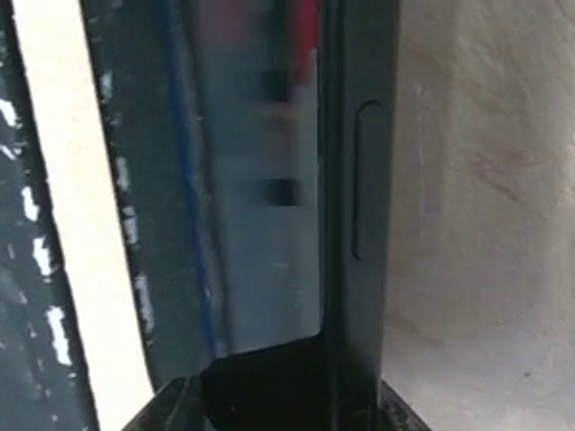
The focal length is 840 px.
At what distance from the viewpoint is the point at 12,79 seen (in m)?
0.15

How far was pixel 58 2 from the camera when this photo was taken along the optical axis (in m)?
0.14

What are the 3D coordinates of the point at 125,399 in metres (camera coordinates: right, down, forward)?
(-0.039, 0.044, 0.197)

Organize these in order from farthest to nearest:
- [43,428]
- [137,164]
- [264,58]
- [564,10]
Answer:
[43,428] > [137,164] > [264,58] > [564,10]

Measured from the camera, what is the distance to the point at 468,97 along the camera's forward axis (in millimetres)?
118

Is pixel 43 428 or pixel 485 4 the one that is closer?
pixel 485 4

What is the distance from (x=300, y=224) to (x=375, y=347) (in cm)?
2.9

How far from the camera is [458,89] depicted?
0.12 meters

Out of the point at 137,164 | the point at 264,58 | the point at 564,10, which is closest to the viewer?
the point at 564,10

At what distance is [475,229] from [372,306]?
0.03 metres

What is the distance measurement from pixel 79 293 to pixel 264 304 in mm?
52

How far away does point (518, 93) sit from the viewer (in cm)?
11.4

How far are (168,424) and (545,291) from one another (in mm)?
60

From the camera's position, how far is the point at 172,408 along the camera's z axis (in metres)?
0.12

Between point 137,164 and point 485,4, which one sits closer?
point 485,4

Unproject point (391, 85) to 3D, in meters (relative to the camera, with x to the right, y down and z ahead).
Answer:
(0.012, -0.015, 0.100)

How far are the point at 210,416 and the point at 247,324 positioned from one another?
2.3 cm

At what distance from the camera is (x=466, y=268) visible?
0.434 feet

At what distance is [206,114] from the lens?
0.14m

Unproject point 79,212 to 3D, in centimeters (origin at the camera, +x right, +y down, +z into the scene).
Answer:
(-4.1, 0.0, 16.7)

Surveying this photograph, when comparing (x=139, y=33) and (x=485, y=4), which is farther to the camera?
(x=139, y=33)

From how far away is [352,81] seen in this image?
0.10 meters

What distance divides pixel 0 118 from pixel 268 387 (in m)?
0.07
